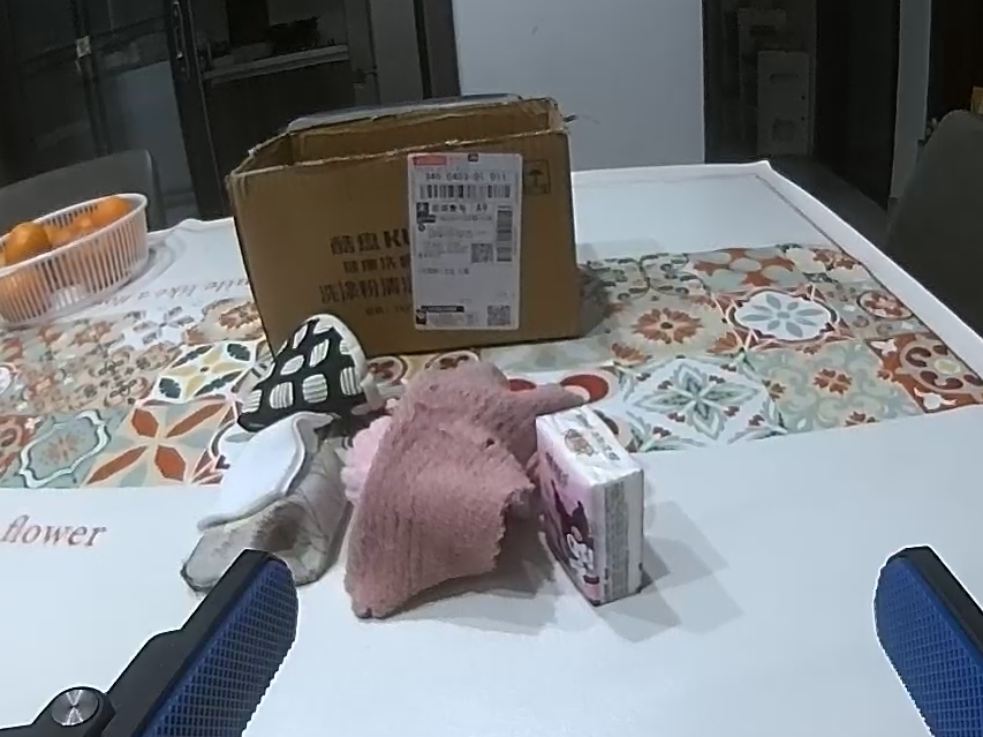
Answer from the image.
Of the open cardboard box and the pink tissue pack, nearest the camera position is the pink tissue pack.
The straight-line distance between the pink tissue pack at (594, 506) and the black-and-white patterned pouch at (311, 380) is 21.4 cm.
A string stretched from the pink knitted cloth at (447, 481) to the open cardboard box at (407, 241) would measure 22.0 cm.
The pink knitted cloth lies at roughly 28.5 cm from the camera.
